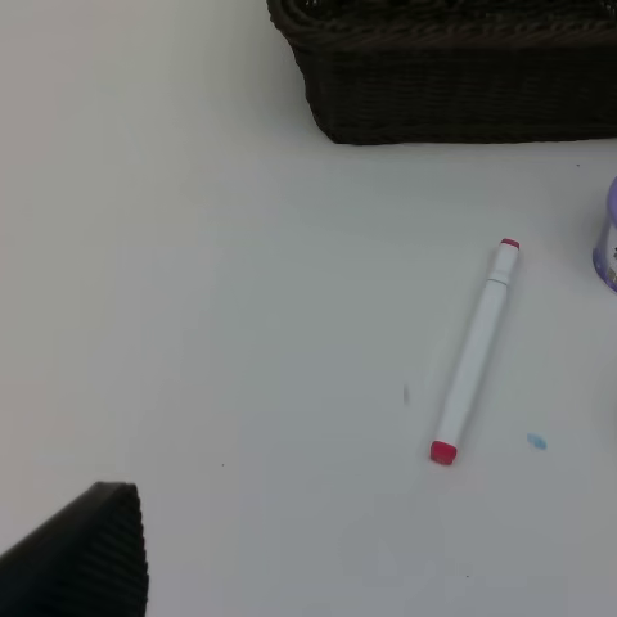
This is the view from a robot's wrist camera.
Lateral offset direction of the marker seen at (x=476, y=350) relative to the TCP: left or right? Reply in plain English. Right.
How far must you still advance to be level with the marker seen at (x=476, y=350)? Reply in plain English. 39.0 cm or so.
